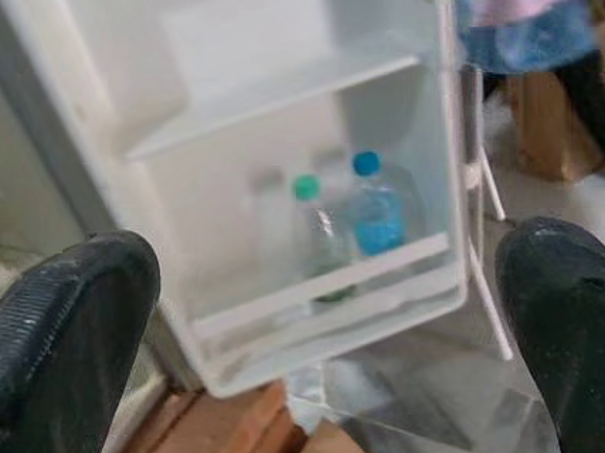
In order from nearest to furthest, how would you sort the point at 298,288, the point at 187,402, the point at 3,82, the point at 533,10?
1. the point at 3,82
2. the point at 298,288
3. the point at 187,402
4. the point at 533,10

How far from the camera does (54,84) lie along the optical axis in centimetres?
47.3

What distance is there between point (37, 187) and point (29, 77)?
14.3cm

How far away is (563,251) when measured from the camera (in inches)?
3.42

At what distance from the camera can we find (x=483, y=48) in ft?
3.807

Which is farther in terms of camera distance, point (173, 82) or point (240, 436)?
point (240, 436)

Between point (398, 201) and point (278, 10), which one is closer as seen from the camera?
point (278, 10)

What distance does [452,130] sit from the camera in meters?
0.596

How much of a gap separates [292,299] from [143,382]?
0.283 metres

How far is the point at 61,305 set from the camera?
68 millimetres

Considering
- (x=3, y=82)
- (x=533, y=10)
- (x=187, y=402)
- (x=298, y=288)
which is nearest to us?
(x=3, y=82)

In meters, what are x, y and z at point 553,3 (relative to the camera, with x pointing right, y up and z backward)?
(0.487, 0.434, -1.131)

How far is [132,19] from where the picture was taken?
20.95 inches

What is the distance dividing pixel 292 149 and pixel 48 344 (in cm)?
58.8

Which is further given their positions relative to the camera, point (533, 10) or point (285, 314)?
point (533, 10)

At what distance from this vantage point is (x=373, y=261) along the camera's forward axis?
2.244 feet

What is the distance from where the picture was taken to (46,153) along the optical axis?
589mm

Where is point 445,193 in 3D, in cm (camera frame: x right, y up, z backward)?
(15.9, 3.7, -65.1)

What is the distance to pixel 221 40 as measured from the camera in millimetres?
565

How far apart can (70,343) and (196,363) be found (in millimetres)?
634

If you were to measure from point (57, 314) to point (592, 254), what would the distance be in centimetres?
7.2

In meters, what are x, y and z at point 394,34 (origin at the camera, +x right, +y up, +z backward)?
(0.091, 0.191, -0.578)

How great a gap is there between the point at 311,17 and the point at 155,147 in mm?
202
